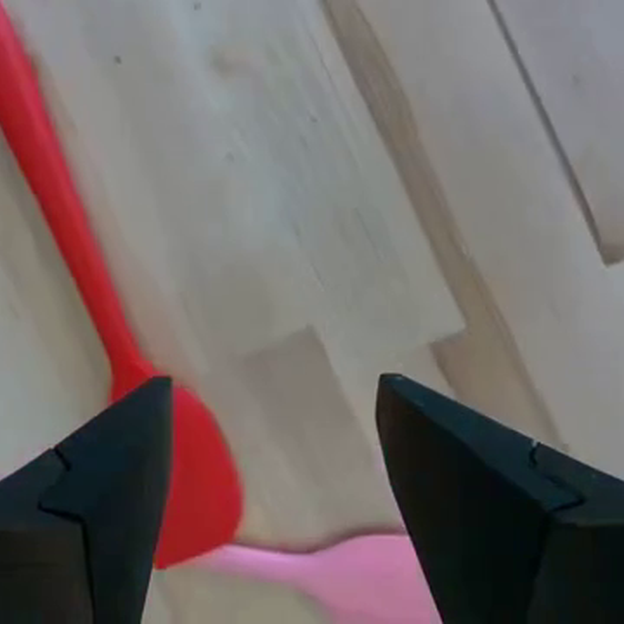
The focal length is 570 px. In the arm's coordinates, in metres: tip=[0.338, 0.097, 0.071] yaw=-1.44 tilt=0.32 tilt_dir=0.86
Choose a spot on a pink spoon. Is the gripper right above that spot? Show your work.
Pink spoon: at (361, 578)
Spot straight below the gripper: (318, 341)
Error right in the image ≈ 0.017 m
Error up in the image ≈ -0.080 m
Image right, in the arm's axes = (cos(yaw), sin(yaw)) = (cos(-1.44), sin(-1.44)) = (0.130, -0.991)
Image up, in the arm's axes = (-sin(yaw), cos(yaw)) = (0.991, 0.130)
Move = error right × image right + error up × image up = 0.017 × (0.130, -0.991) + (-0.080) × (0.991, 0.130) = (-0.077, -0.027) m
Target = tip + move = (0.338, 0.097) + (-0.077, -0.027) = (0.261, 0.070) m
Length of the move = √((-0.077)² + (-0.027)²) = 0.082 m
Lined up (within 0.02 m)? 0.082 ≥ 0.02, so no
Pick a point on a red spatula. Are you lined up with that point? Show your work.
Red spatula: at (207, 494)
Spot straight below the gripper: (318, 341)
Error right in the image ≈ -0.036 m
Error up in the image ≈ -0.054 m
Image right, in the arm's axes = (cos(yaw), sin(yaw)) = (cos(-1.44), sin(-1.44)) = (0.130, -0.991)
Image up, in the arm's axes = (-sin(yaw), cos(yaw)) = (0.991, 0.130)
Move = error right × image right + error up × image up = -0.036 × (0.130, -0.991) + (-0.054) × (0.991, 0.130) = (-0.058, 0.029) m
Target = tip + move = (0.338, 0.097) + (-0.058, 0.029) = (0.280, 0.126) m
Length of the move = √((-0.058)² + 0.029²) = 0.065 m
Lined up (within 0.02 m)? 0.065 ≥ 0.02, so no
